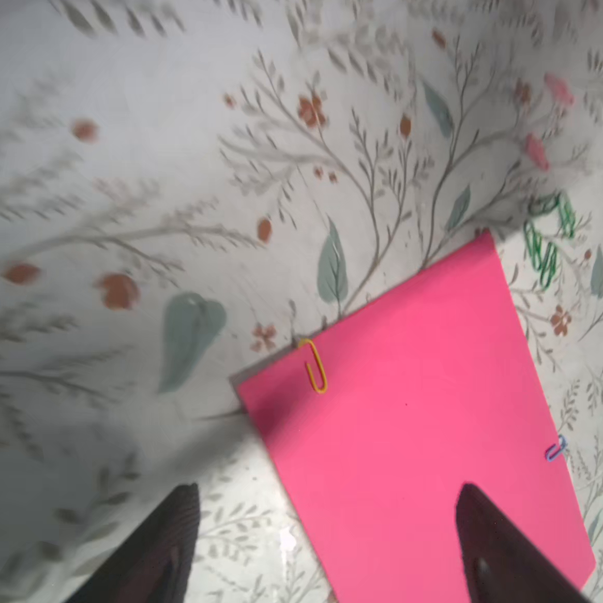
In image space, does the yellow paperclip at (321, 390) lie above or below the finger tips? above
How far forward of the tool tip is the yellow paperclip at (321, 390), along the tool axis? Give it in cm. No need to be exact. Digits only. 5
